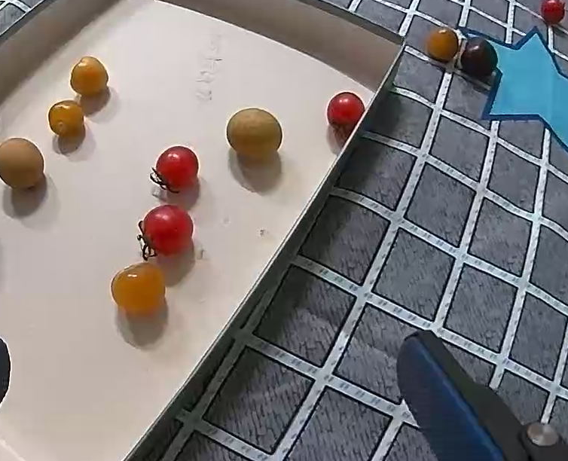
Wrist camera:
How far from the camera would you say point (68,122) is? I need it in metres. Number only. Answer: 0.222
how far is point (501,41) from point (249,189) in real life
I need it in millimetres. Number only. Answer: 237
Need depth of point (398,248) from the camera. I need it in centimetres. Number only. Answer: 22.6
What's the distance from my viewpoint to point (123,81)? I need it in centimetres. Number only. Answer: 25.2
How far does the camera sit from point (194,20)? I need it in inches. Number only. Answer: 11.0
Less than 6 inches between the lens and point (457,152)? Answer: no
